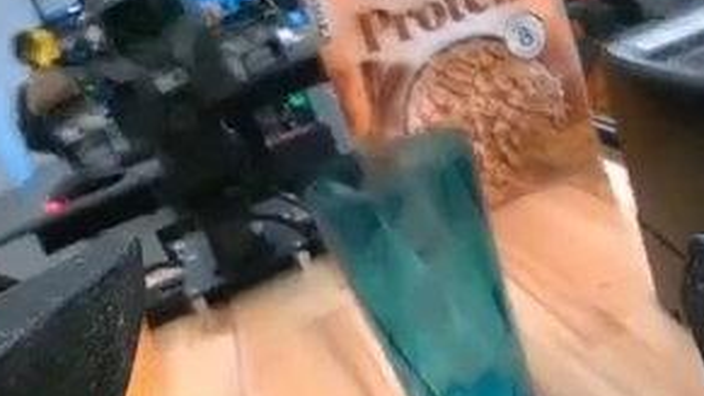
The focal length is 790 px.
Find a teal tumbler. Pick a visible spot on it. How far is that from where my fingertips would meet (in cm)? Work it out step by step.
Where the fingertips would meet: pixel (425, 265), depth: about 10.9 cm
Teal tumbler: pixel (395, 199), depth: about 37.5 cm
Ahead = object depth - fingertip depth = 37.5 - 10.9 = 26.6 cm
Right of the fingertips: about 1.2 cm
Down from the fingertips: about 1.3 cm
Distance = sqrt(ahead^2 + right^2 + down^2) = sqrt(26.6^2 + 1.2^2 + 1.3^2) = 26.7 cm
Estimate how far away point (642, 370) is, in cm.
42.5
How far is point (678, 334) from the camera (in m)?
0.44
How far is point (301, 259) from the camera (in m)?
0.75
